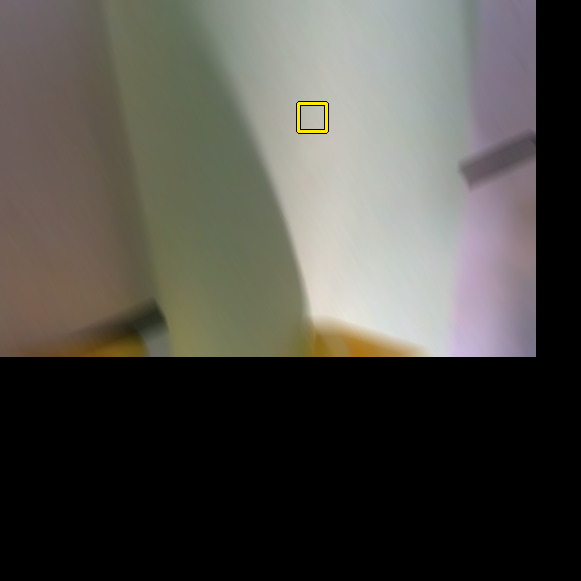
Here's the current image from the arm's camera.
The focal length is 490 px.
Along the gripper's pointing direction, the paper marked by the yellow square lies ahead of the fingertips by 0.022 m.
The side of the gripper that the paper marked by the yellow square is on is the right.
